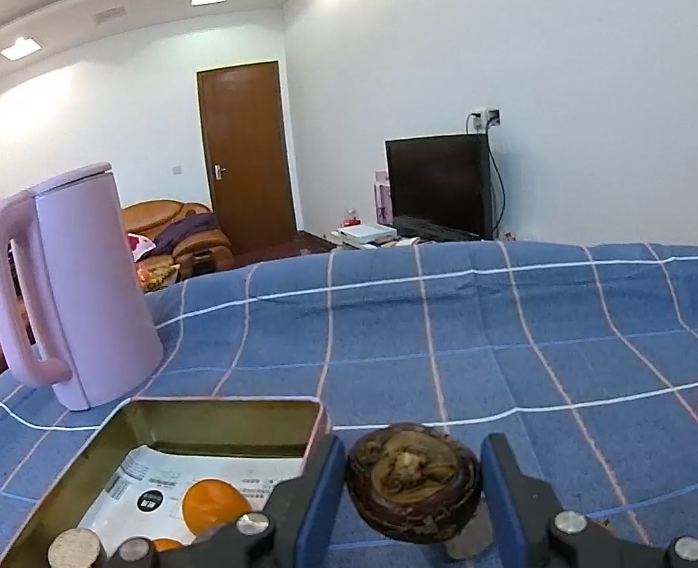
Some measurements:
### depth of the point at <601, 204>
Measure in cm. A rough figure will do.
I'd estimate 118 centimetres.

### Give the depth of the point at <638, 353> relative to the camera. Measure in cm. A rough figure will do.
Approximately 28 centimetres.

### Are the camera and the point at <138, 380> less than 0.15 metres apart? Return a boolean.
False

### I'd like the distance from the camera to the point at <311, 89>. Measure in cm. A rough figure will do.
349 centimetres.

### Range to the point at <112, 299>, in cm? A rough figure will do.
Close to 34 centimetres.

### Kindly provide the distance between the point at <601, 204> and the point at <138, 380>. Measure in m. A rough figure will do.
~1.39 metres

